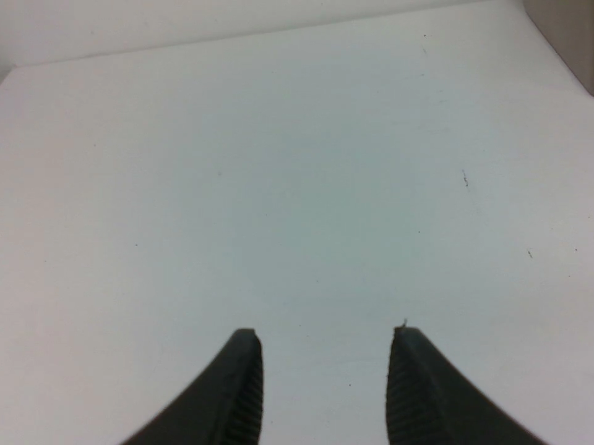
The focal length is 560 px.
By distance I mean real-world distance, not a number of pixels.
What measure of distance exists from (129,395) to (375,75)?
31.4 centimetres

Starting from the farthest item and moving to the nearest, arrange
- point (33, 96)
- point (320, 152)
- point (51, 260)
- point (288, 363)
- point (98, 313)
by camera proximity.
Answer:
point (33, 96)
point (320, 152)
point (51, 260)
point (98, 313)
point (288, 363)

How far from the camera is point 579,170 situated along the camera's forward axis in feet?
1.116

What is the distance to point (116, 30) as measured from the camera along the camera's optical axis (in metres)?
0.548

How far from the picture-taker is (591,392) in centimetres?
23.7

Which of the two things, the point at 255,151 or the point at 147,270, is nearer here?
the point at 147,270

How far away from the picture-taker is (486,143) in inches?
14.71

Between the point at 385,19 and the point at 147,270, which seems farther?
the point at 385,19

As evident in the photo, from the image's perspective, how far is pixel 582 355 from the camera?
25.0 cm

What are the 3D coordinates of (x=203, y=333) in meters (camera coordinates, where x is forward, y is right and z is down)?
(0.290, -0.048, 0.058)

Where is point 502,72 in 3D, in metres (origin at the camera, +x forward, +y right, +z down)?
(0.434, 0.160, -0.117)

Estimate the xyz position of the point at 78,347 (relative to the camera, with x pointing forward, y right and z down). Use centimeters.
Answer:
(29.6, -11.4, 6.5)

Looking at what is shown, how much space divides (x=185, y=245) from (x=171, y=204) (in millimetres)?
43

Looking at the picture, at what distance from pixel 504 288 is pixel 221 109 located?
269 mm

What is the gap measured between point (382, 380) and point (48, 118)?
1.223 feet

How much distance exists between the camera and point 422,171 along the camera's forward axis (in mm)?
361

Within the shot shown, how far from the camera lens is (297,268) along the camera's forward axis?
31.4 centimetres

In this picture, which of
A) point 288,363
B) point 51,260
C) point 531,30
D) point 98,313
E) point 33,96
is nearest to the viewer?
point 288,363

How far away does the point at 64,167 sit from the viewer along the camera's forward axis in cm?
42.3

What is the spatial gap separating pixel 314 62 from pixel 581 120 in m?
0.224

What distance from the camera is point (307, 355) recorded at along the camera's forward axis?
10.70 inches

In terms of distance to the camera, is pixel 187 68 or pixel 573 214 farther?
pixel 187 68

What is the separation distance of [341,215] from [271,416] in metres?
0.135
